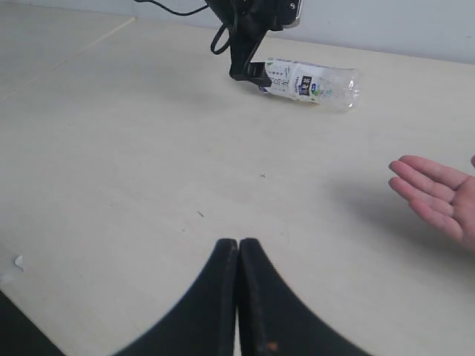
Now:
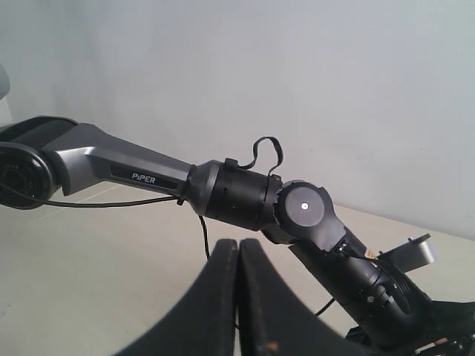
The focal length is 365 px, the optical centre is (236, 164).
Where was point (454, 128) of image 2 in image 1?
out of view
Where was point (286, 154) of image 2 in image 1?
out of view
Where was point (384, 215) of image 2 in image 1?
[371, 48]
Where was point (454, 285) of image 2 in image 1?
[442, 115]
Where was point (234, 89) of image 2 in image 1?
out of view
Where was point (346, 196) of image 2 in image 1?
[329, 32]
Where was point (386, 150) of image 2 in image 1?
out of view
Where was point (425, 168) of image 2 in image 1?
out of view
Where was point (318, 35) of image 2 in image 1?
out of view
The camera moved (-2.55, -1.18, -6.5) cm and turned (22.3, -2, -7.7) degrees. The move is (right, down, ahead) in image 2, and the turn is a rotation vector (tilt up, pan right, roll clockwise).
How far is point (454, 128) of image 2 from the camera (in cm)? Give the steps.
In image 1: out of view, so can't triangulate
Depth by eye ~ 63.2 cm
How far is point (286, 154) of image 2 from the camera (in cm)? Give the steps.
In image 1: out of view, so can't triangulate
Depth by eye ~ 86.4 cm
